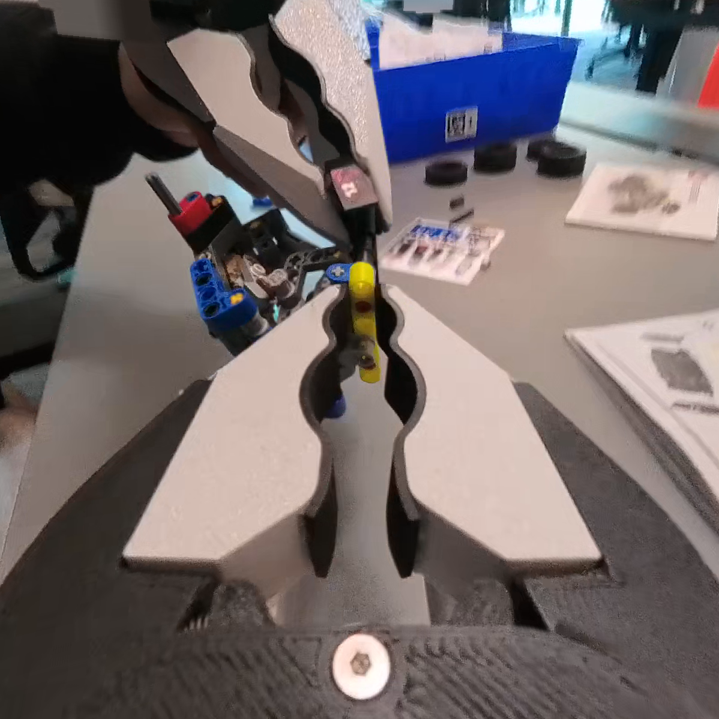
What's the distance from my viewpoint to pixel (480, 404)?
4 inches.

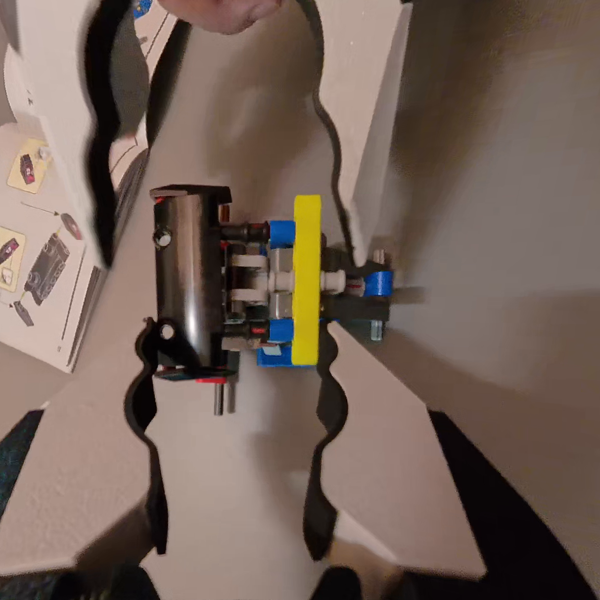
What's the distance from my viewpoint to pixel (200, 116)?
9 inches.

